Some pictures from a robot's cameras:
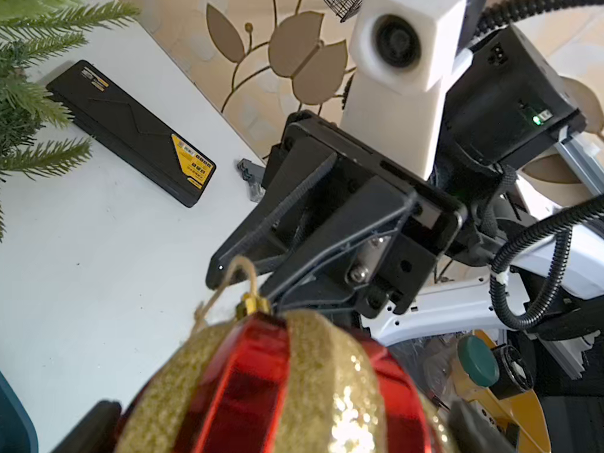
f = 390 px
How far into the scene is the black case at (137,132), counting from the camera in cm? about 57.9 cm
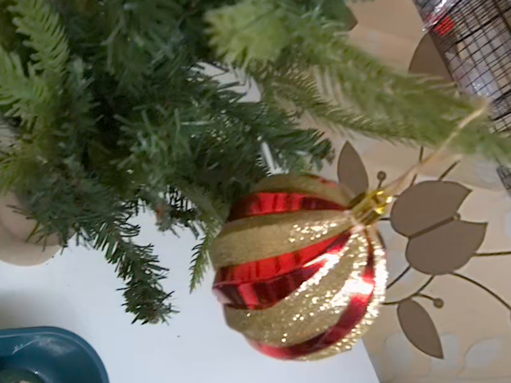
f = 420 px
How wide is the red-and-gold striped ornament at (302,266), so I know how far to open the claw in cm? about 7.8 cm
